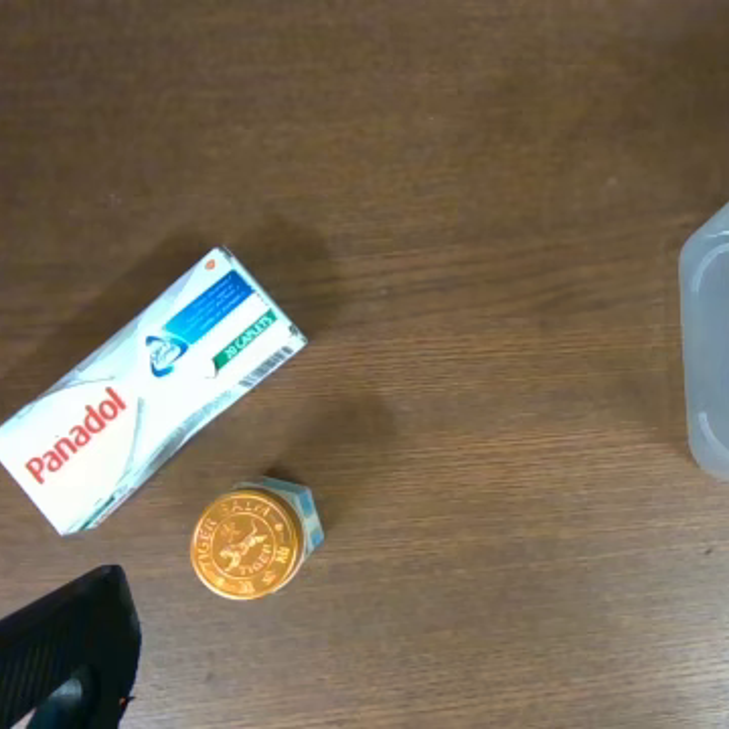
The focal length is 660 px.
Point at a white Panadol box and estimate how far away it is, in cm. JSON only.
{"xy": [90, 438], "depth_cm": 25.5}
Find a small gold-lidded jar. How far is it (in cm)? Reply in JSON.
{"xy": [258, 535], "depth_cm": 23.4}
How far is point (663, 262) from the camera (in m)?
0.303
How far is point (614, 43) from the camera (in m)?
0.314
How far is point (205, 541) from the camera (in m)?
0.235
